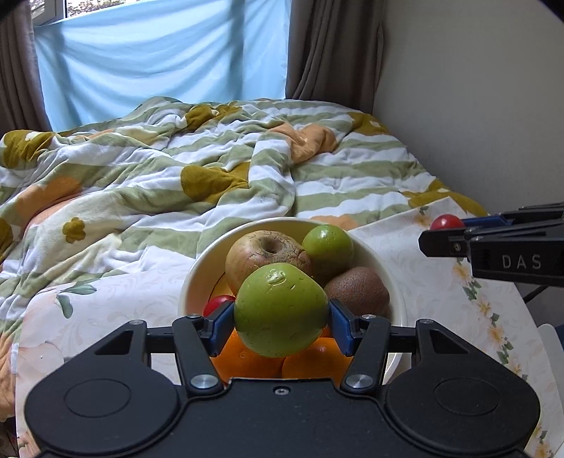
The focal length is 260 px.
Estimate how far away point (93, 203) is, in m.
0.506
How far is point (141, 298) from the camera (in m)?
0.237
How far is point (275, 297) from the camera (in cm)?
12.4
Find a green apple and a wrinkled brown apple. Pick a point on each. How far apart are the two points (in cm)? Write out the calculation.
Green apple: pixel (280, 310), depth ~ 12.2 cm
Wrinkled brown apple: pixel (264, 252), depth ~ 20.3 cm
Gap across the image ~ 2.8 cm
Depth gap = 20.3 - 12.2 = 8.1 cm
Straight-line distance = sqrt(gap across the image**2 + depth gap**2) = sqrt(2.8**2 + 8.1**2) = 8.6 cm
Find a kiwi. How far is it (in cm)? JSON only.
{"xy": [358, 288], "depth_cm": 21.2}
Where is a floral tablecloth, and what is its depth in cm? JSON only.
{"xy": [440, 302], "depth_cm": 25.6}
